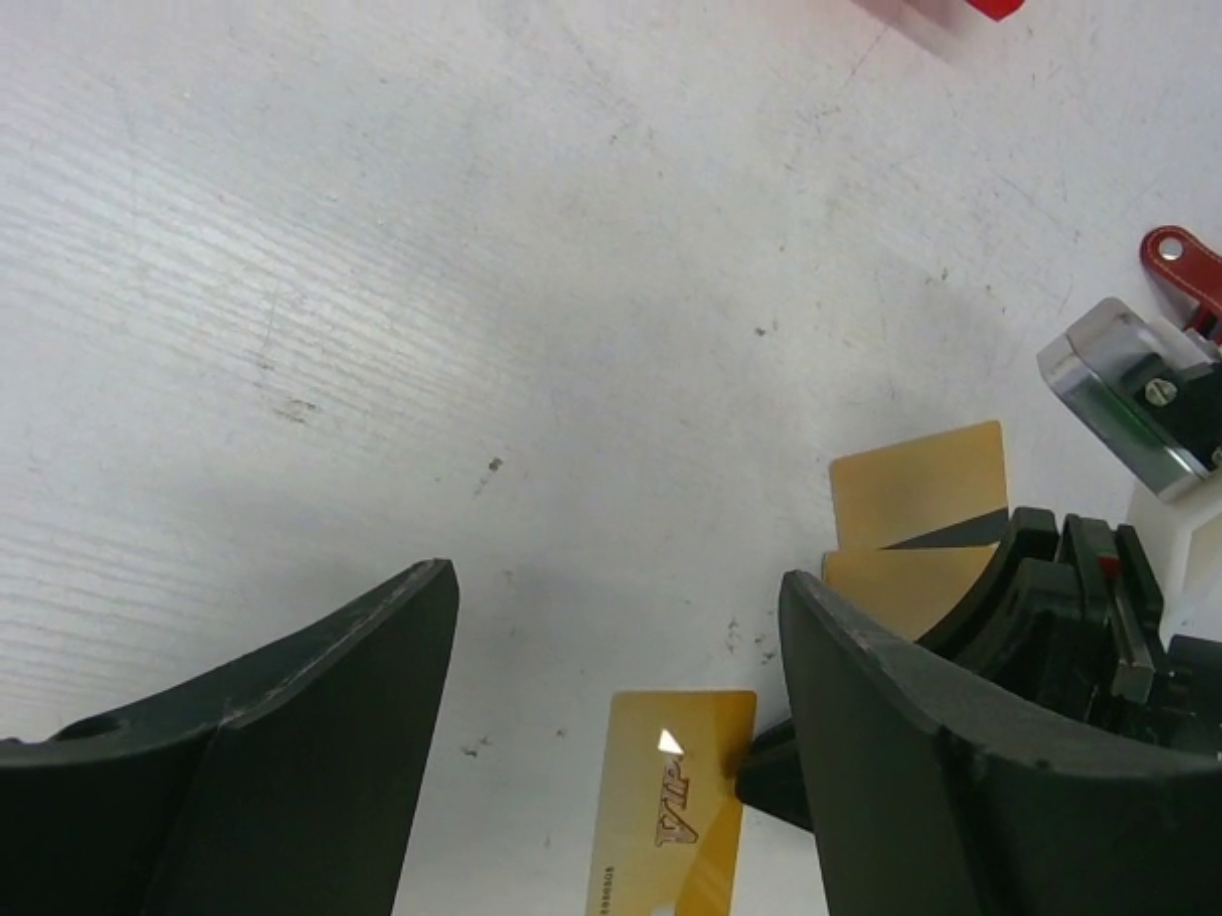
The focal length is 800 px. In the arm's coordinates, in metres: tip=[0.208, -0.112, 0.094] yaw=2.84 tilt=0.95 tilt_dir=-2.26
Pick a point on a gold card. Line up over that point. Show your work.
Gold card: pixel (669, 826)
Spot straight below the gripper: (488, 543)
Gap right in the picture ~ 0.061 m
Gap up in the picture ~ -0.094 m
Picture right, in the arm's axes = (cos(yaw), sin(yaw)) = (cos(2.84), sin(2.84)) = (-0.955, 0.297)
Picture up, in the arm's axes = (-sin(yaw), cos(yaw)) = (-0.297, -0.955)
Move = gap right * picture right + gap up * picture up = 0.061 * (-0.955, 0.297) + (-0.094) * (-0.297, -0.955) = (-0.030, 0.108) m
New position = tip + move = (0.208, -0.112) + (-0.030, 0.108) = (0.178, -0.004) m
Length of the move = sqrt((-0.030)**2 + 0.108**2) = 0.112 m
Lined up before the move (within 0.02 m)? 0.112 >= 0.02, so no
